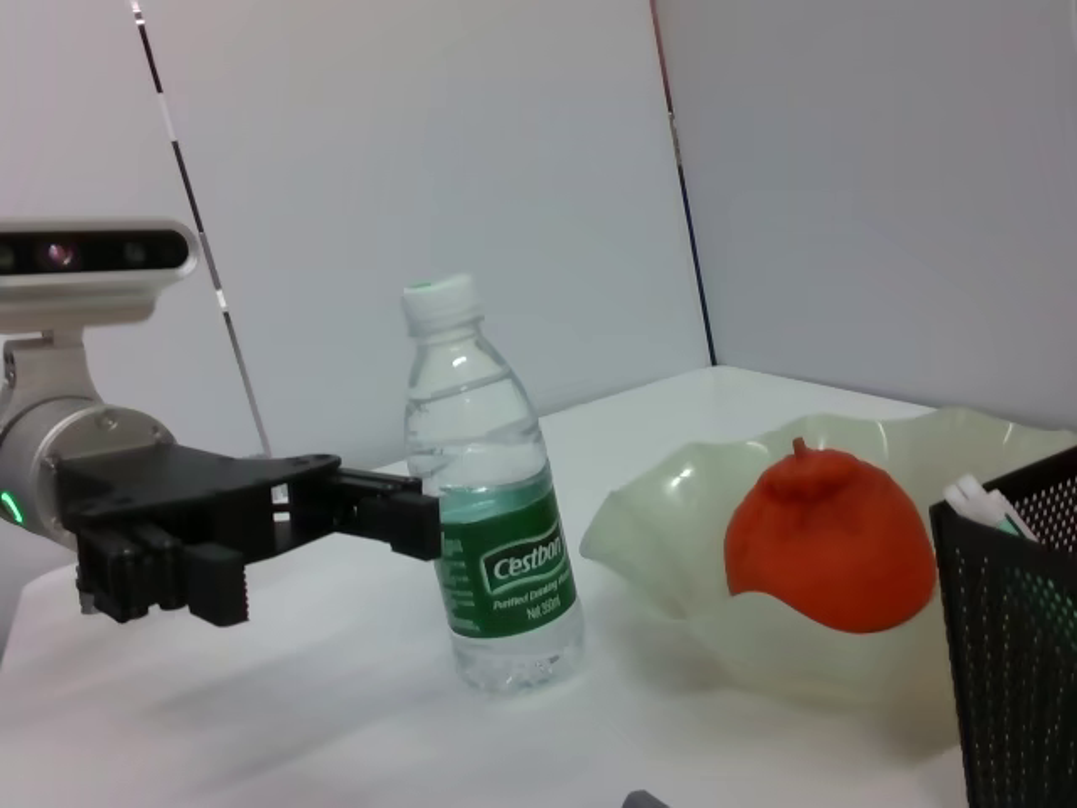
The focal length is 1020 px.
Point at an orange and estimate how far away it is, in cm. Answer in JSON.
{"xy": [833, 539], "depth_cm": 42.2}
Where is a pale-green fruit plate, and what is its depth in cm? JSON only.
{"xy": [673, 524], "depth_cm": 49.8}
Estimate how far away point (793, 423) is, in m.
0.539
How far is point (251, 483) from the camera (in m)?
0.316
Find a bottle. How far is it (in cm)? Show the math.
Position in the image: (497, 539)
Opposite edges: (433, 282), (534, 686)
Size in pixels = √((534 − 433)² + (686 − 282)²) = 416 px
True size ≈ 17.6 cm
Distance from the camera = focal length × true size / size in pixels = 1020 × 17.6 / 416 = 43.2 cm
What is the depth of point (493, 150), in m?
0.838
